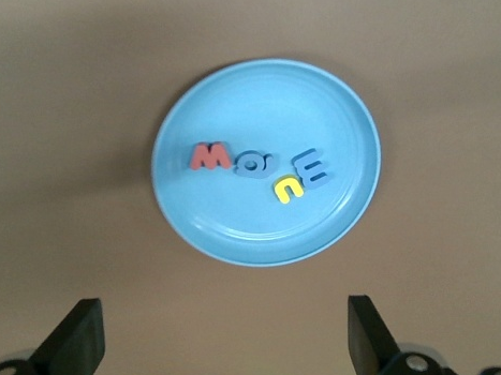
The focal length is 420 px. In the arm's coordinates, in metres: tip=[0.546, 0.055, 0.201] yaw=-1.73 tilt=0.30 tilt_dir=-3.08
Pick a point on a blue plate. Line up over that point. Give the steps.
Blue plate: pixel (275, 111)
Where the gripper would land: (222, 125)
Gap right in the image ≈ 0.045 m
Gap up in the image ≈ 0.010 m
Image right, in the arm's axes = (cos(yaw), sin(yaw)) = (cos(-1.73), sin(-1.73)) = (-0.159, -0.987)
Image up, in the arm's axes = (-sin(yaw), cos(yaw)) = (0.987, -0.159)
Move = gap right × image right + gap up × image up = 0.045 × (-0.159, -0.987) + 0.010 × (0.987, -0.159) = (0.003, -0.046) m
New position = tip + move = (0.546, 0.055) + (0.003, -0.046) = (0.549, 0.009) m
Length of the move = √(0.003² + (-0.046)²) = 0.046 m
Lined up before moving (within 0.02 m)? 0.046 ≥ 0.02, so no
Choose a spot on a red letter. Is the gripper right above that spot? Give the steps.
Red letter: pixel (212, 154)
Where the gripper would land: (222, 125)
Gap right in the image ≈ -0.009 m
Gap up in the image ≈ -0.024 m
Image right, in the arm's axes = (cos(yaw), sin(yaw)) = (cos(-1.73), sin(-1.73)) = (-0.159, -0.987)
Image up, in the arm's axes = (-sin(yaw), cos(yaw)) = (0.987, -0.159)
Move = gap right × image right + gap up × image up = -0.009 × (-0.159, -0.987) + (-0.024) × (0.987, -0.159) = (-0.022, 0.013) m
New position = tip + move = (0.546, 0.055) + (-0.022, 0.013) = (0.524, 0.068) m
Length of the move = √((-0.022)² + 0.013²) = 0.026 m
Lined up (within 0.02 m)? 0.026 ≥ 0.02, so no
